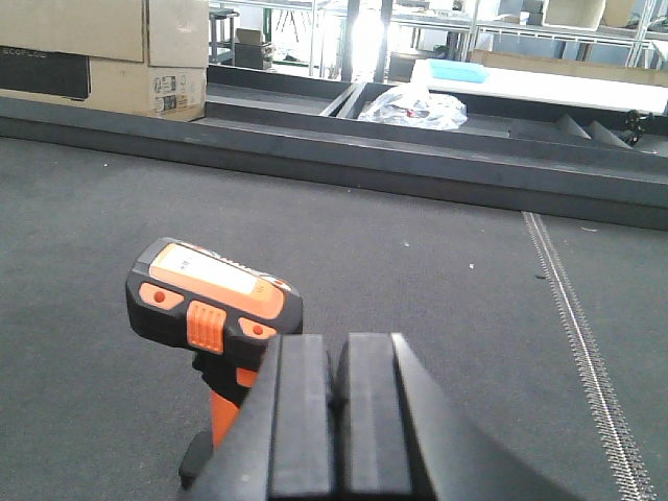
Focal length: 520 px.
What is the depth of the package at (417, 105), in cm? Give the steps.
Actual size ≈ 28.1 cm
Edge pixels: (375, 100), (465, 111)
Size in pixels = √((465 − 375)² + (111 − 100)²) = 91 px
Depth = focal length × actual size / size in pixels = 520 × 28.1 / 91 = 160.6 cm
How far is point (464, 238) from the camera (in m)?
0.766
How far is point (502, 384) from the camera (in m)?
0.500
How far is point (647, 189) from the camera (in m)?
0.809
